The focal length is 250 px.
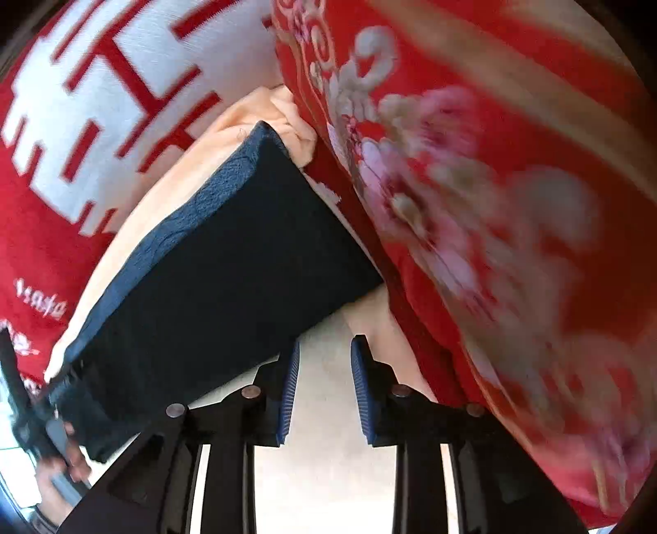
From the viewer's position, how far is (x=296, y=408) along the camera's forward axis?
16.7cm

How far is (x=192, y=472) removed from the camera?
0.170ft

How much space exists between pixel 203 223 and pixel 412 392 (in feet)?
0.568

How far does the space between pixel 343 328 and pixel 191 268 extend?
120 mm

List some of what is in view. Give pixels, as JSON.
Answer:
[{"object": "flowered red cloth", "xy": [492, 205]}]

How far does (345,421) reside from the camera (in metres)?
0.157

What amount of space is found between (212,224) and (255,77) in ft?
0.517

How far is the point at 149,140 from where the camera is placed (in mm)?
179

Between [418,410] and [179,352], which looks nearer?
[418,410]

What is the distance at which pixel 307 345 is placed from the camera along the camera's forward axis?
0.554 ft

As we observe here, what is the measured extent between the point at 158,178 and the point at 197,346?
191 mm

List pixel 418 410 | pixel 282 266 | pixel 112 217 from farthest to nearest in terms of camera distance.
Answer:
pixel 112 217
pixel 282 266
pixel 418 410

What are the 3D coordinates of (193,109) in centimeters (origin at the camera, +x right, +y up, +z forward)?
(-12.6, 16.5, 17.9)

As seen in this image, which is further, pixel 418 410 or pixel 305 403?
pixel 305 403

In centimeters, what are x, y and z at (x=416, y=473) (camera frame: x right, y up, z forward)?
(2.3, -4.8, 4.5)

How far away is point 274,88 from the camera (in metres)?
0.200

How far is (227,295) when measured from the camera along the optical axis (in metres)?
0.168

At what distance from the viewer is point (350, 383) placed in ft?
0.520
